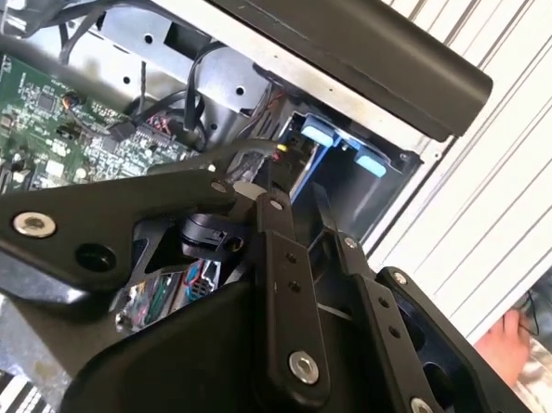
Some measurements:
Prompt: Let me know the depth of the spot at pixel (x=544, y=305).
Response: The camera is 66.4 centimeters from the spot at pixel (x=544, y=305).

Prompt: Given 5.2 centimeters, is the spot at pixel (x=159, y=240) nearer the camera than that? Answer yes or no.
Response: no

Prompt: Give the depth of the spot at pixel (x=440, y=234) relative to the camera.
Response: The camera is 38.6 centimeters from the spot at pixel (x=440, y=234).

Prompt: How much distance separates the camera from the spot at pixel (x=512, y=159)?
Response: It's 35.4 centimeters away.

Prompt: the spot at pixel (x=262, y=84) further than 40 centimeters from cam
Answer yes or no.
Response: no

